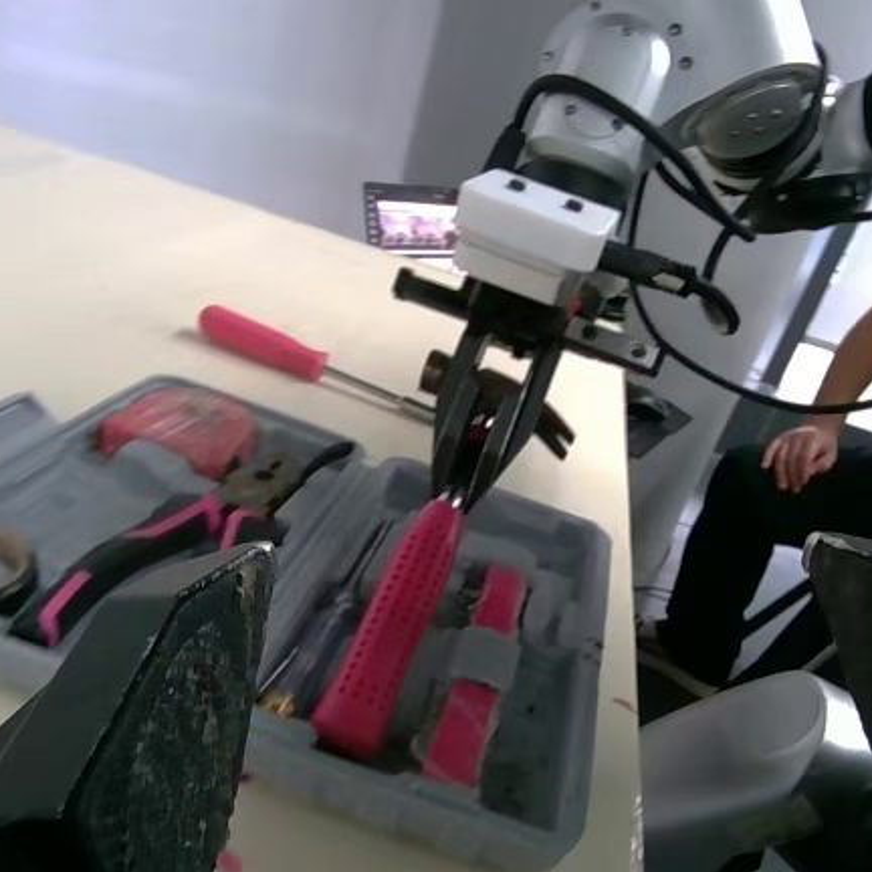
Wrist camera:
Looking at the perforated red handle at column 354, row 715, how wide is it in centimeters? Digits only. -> 2.0
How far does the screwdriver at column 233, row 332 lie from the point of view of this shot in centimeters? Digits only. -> 49.8
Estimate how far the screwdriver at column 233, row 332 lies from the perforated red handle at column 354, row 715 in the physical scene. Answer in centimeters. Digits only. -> 33.1
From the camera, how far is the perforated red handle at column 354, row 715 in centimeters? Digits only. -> 23.4
